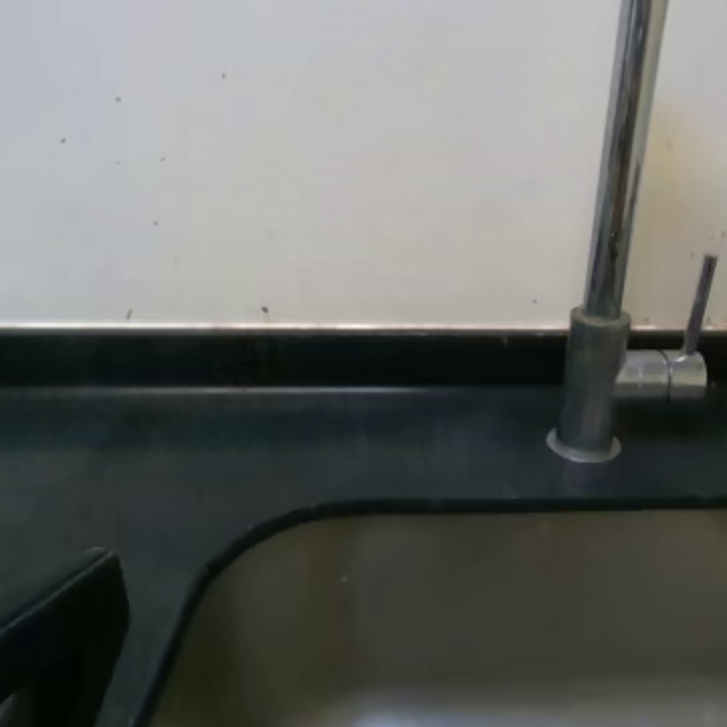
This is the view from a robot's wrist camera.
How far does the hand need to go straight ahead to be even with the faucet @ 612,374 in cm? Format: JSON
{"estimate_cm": 28.5}

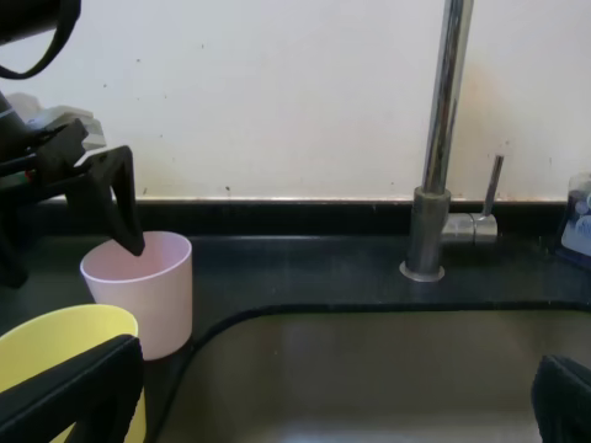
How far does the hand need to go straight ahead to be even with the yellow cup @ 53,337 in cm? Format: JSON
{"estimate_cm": 10.5}

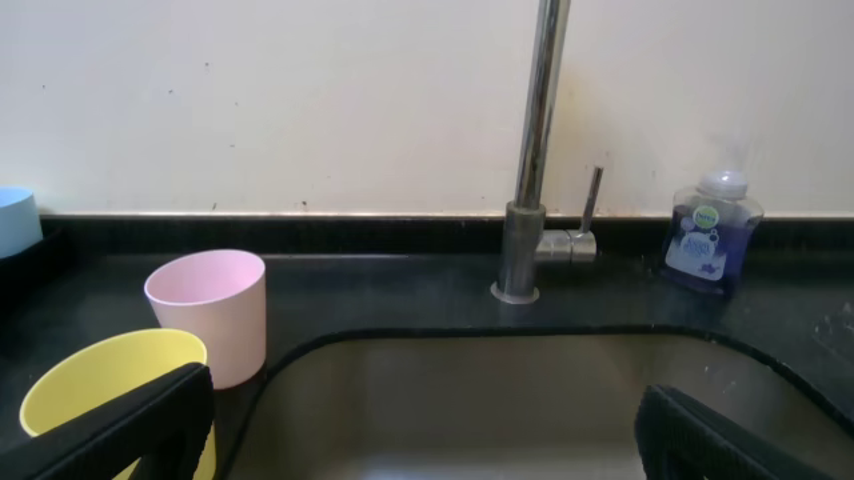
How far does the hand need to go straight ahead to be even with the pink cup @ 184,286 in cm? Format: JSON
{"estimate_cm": 18.9}

